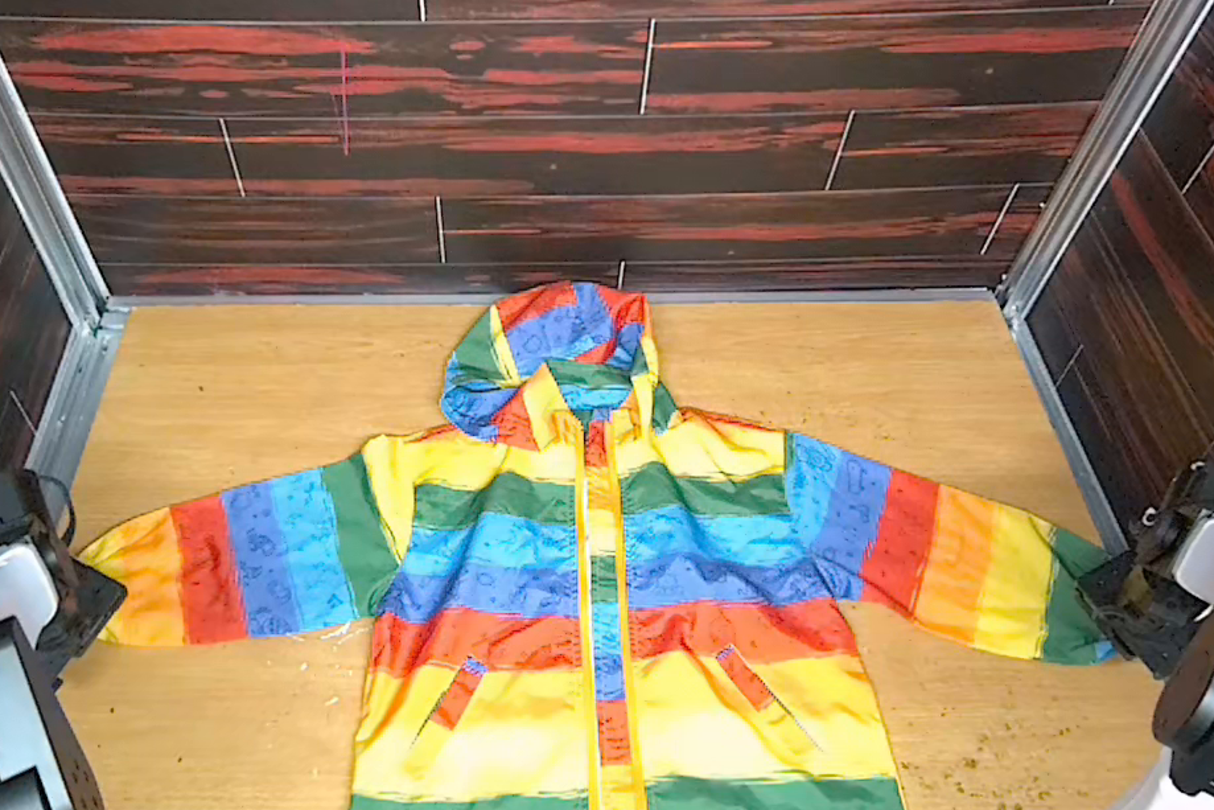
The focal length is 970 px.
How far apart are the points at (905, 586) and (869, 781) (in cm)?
20.7
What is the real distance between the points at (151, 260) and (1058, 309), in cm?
111.8
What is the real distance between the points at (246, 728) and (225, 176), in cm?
60.0
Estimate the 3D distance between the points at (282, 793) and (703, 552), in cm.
46.2
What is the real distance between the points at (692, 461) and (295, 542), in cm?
43.5
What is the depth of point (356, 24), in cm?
95.5
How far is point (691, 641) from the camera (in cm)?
93.0
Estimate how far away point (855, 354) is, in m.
1.170
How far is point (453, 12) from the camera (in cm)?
94.5
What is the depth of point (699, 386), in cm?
114.6
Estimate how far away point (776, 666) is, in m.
0.917
